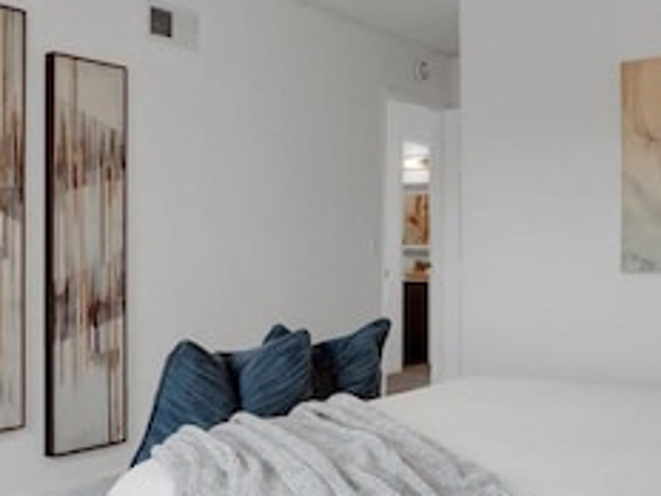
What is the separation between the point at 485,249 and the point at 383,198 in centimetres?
157

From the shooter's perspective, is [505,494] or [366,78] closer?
[505,494]

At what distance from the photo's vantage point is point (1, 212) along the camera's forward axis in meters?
3.61

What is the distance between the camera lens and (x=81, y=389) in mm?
3967

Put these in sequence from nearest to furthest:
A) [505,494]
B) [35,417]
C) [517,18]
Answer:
[505,494], [35,417], [517,18]

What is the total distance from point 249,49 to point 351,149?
1094 mm

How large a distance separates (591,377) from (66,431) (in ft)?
8.02

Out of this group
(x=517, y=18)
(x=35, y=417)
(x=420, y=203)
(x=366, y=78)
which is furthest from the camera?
(x=420, y=203)

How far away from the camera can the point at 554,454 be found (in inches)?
76.7

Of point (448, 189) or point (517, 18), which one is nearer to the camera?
point (517, 18)

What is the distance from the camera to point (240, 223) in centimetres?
488

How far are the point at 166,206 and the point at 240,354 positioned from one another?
217 cm

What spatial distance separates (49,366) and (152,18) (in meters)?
1.77

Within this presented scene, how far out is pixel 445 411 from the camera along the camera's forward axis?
2.43 metres

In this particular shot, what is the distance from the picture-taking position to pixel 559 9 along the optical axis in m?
4.38

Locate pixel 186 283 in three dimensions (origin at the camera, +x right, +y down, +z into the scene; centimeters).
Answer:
(-75, 19, 456)

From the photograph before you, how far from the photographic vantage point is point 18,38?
145 inches

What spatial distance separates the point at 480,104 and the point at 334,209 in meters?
1.32

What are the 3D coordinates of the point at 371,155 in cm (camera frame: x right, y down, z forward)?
(26, -61, 591)

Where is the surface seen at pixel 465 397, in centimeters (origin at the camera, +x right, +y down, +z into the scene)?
(40, 45, 270)

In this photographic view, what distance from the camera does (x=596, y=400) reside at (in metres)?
2.77

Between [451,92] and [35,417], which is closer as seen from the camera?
[35,417]

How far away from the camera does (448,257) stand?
636cm
